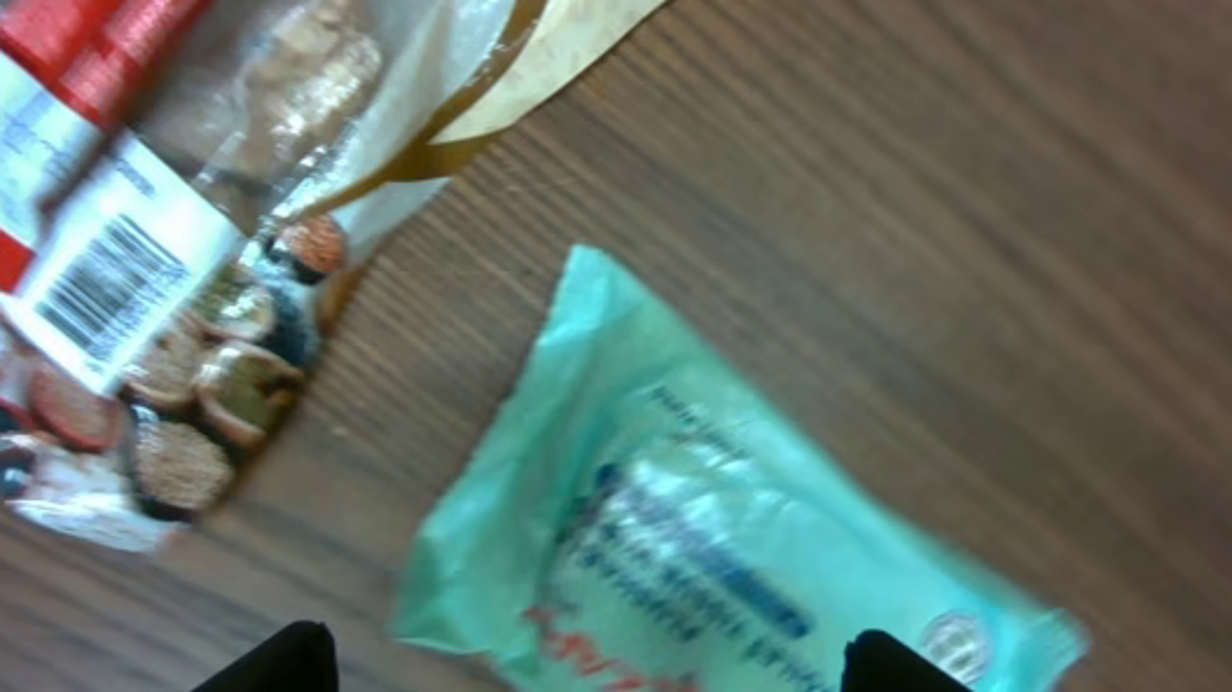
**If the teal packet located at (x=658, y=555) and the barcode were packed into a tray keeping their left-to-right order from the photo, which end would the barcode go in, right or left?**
left

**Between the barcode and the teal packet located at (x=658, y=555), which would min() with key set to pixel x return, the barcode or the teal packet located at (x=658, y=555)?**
the barcode

